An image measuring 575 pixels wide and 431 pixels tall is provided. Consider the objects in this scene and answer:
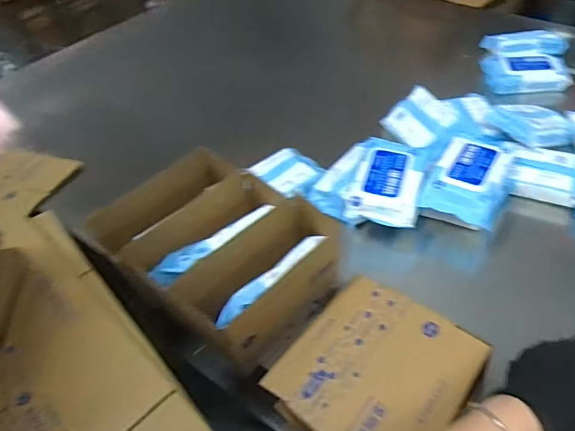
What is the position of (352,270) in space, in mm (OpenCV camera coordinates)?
(112, 93, 786)

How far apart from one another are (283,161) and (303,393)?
1.422 feet

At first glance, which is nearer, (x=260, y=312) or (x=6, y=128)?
(x=260, y=312)

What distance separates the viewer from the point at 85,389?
0.697 m

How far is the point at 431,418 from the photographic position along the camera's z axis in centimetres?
45.8

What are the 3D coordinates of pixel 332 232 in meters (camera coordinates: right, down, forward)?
(0.060, 0.022, 0.609)

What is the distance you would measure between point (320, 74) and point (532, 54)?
1462 mm

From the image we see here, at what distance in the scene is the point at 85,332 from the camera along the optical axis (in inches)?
26.85

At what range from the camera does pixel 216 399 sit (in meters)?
1.158

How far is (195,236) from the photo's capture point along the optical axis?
67.5cm

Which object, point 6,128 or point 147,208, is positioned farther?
point 6,128

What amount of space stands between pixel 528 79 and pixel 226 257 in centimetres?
73.9

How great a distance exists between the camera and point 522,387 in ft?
1.340

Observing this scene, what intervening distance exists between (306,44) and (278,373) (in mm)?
1985

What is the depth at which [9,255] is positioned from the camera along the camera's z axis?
670mm

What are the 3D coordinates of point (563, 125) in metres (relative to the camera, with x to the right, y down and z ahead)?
(0.503, -0.163, 0.764)

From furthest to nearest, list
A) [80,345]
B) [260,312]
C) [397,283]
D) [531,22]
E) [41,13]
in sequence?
[41,13], [531,22], [397,283], [80,345], [260,312]

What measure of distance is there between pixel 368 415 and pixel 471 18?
1631 millimetres

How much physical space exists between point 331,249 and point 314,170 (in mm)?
245

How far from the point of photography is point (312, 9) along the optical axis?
221.6 centimetres

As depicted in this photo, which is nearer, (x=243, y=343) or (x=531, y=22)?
(x=243, y=343)

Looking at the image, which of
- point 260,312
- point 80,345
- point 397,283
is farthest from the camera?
point 397,283

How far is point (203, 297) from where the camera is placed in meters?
0.583
